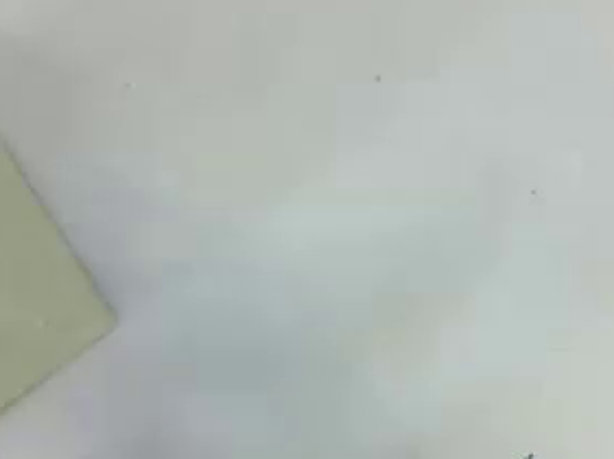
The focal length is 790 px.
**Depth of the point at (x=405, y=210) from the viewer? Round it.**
24 cm

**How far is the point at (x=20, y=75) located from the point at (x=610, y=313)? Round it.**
21 cm

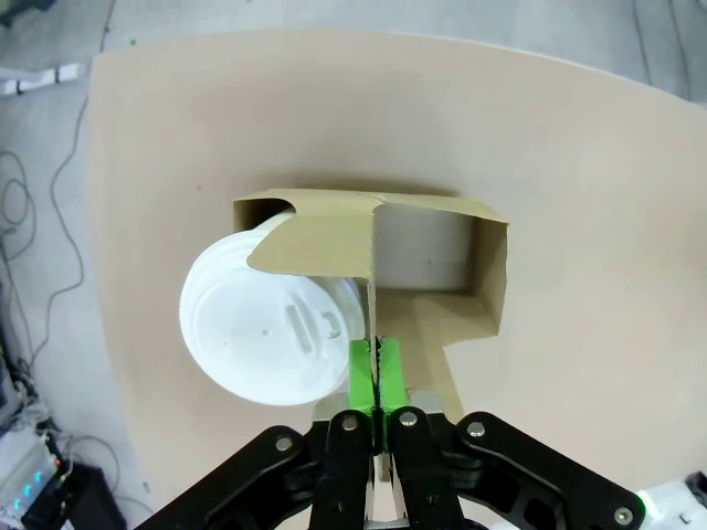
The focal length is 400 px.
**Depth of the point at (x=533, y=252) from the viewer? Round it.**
37 cm

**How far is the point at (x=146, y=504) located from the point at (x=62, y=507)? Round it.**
48 cm

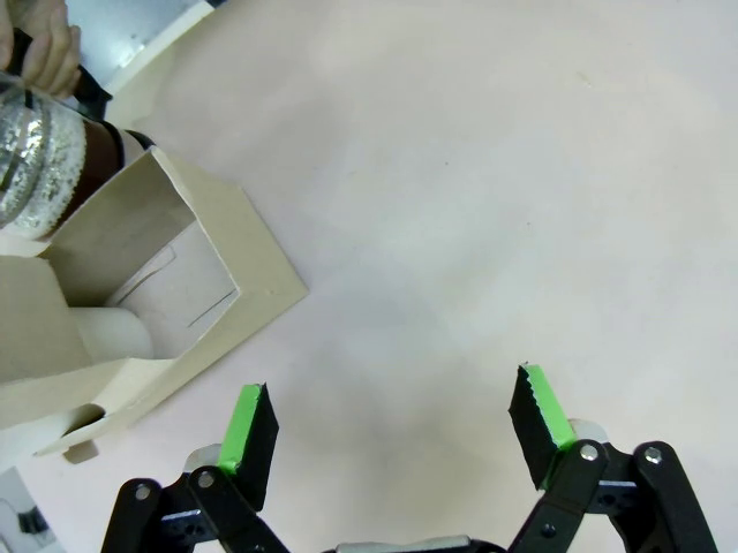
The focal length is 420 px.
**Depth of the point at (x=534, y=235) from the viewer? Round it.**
23 cm

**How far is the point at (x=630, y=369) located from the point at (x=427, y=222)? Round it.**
15 cm

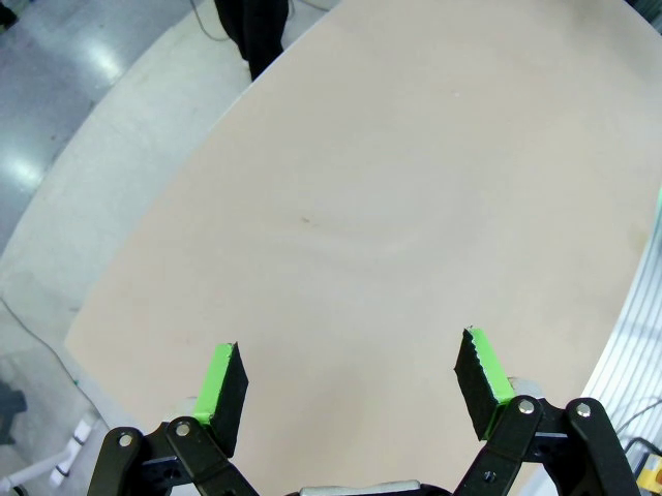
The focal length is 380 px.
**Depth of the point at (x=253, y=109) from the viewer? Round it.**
46 cm

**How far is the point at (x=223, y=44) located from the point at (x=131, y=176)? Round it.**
73 cm

